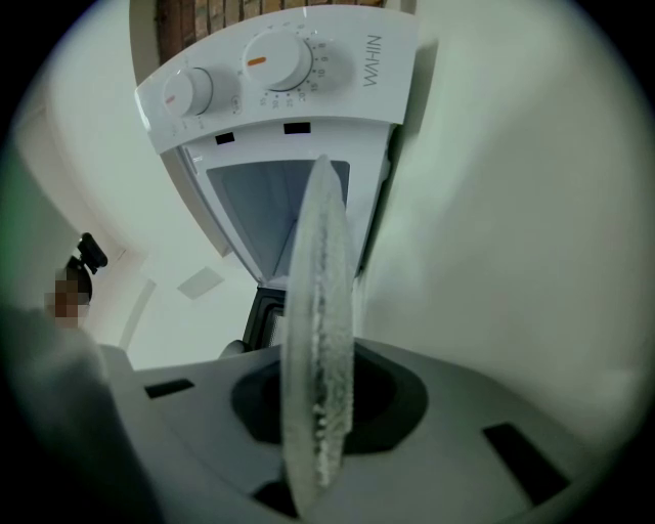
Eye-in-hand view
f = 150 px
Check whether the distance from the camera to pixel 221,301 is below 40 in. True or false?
true

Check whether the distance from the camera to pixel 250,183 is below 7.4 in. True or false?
false

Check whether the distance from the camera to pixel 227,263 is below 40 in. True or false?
true

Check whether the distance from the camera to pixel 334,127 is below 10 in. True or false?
true

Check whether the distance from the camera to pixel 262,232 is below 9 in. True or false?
false

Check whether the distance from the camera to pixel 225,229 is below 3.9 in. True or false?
false

